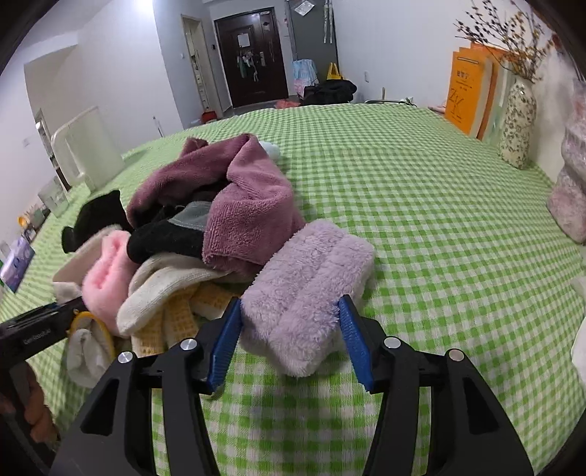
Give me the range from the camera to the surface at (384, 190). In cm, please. 22.9 centimetres
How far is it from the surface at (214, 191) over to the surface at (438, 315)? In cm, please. 19.5 centimetres
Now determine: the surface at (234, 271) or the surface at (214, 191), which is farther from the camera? The surface at (214, 191)
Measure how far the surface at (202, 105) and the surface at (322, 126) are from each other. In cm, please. 328.8 centimetres
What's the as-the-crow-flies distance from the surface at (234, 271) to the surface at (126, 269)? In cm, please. 9.0 centimetres
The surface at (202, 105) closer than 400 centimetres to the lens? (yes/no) Yes
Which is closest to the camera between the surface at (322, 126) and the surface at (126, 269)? The surface at (126, 269)
